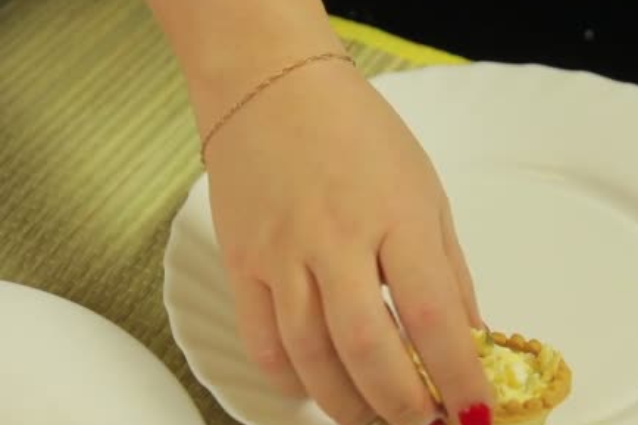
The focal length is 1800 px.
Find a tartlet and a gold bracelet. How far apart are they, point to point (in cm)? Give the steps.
Tartlet: at (513, 391), depth ≈ 63.2 cm
Gold bracelet: at (265, 86), depth ≈ 63.6 cm
Offset across the image ≈ 13.9 cm
Depth offset = 63.6 - 63.2 = 0.4 cm
Total distance = √(offset across the image² + depth offset²) = √(13.9² + 0.4²) = 13.9 cm
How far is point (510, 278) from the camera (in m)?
0.707
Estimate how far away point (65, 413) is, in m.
0.634
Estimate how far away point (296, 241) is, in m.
0.610
